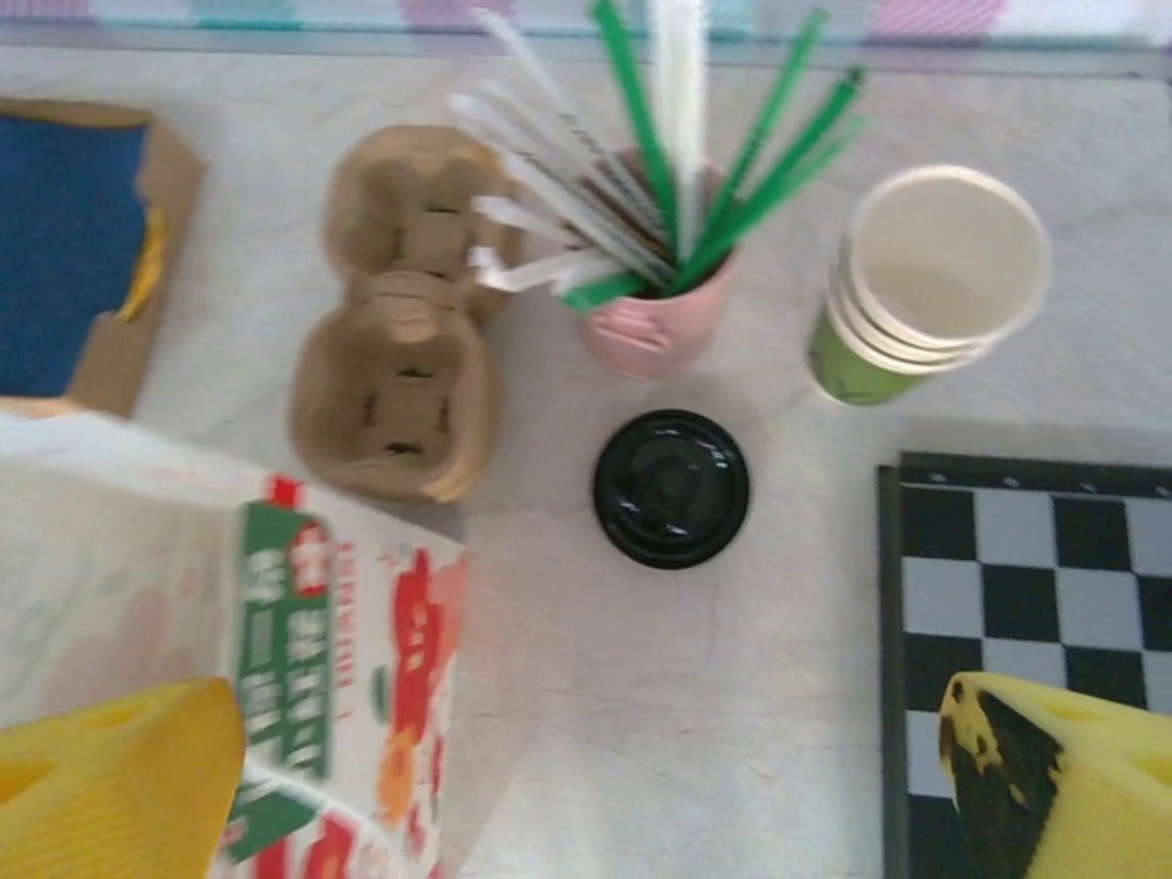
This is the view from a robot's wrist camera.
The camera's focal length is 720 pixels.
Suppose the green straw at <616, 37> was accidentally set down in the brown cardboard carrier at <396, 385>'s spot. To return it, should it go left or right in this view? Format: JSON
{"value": "right"}

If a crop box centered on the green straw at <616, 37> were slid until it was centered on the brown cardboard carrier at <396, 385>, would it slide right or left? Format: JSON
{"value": "left"}

